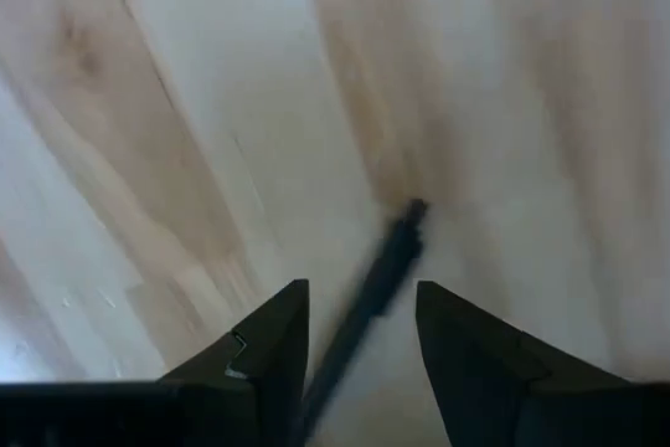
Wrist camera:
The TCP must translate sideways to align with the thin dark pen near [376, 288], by 0.008 metres right.
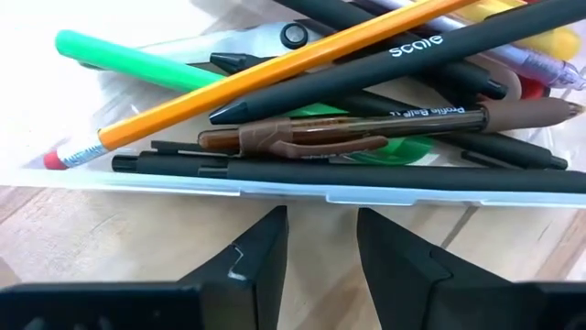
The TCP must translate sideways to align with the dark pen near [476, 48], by 0.043 metres right.
